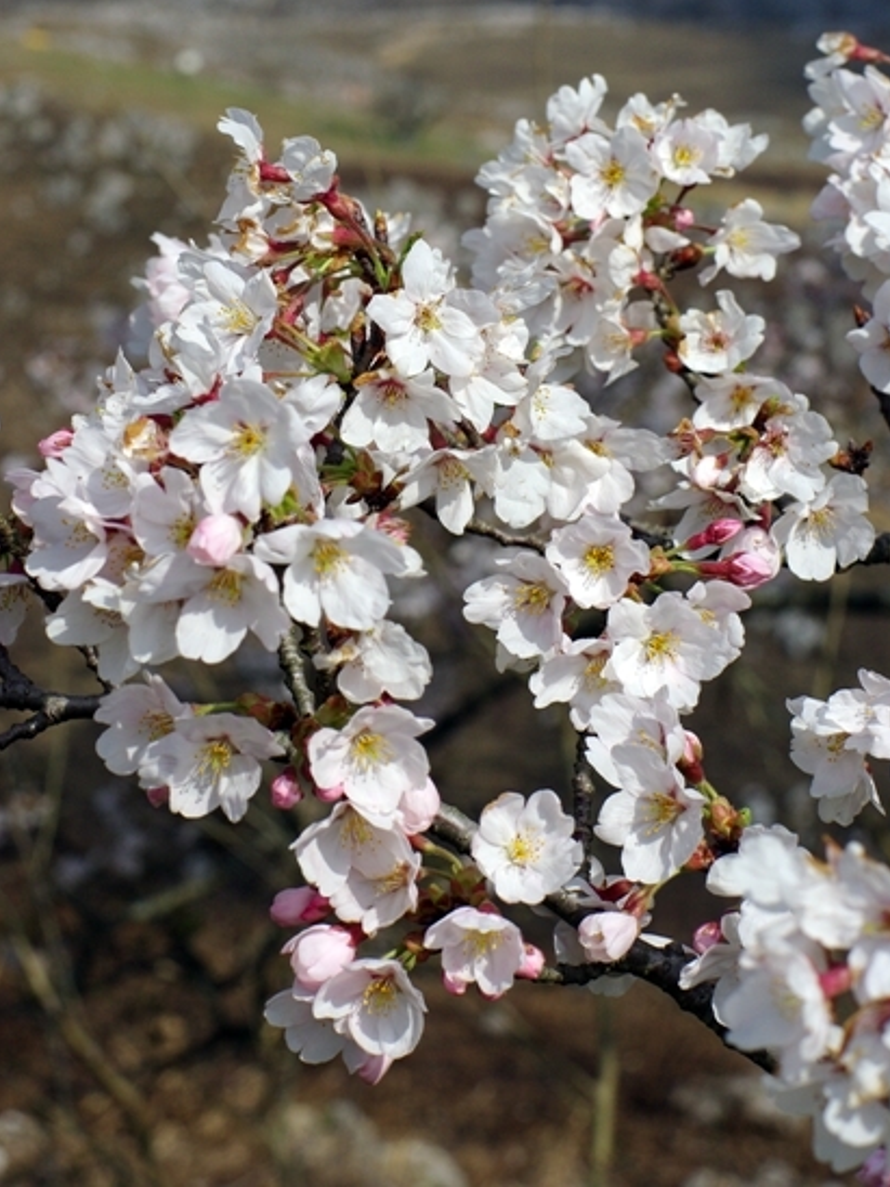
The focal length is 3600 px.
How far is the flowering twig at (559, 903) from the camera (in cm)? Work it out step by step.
Edges: (438, 818), (773, 1068)
Real span ≈ 11.6 cm
Span in pixels = √((773 - 438)² + (1068 - 818)²) = 418 px
Distance from the camera = focal length × real span / span in pixels = 3600 × 11.6 / 418 = 99.9 cm
